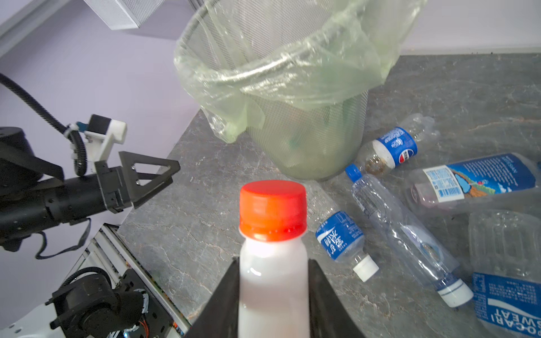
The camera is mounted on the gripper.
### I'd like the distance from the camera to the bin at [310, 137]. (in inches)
11.2 in

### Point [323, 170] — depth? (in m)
0.367 m

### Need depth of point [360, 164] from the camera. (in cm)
34.9 cm

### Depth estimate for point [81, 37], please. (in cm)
46.5 cm

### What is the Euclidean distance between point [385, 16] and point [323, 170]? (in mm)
242 mm

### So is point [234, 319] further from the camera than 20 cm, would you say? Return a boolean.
false

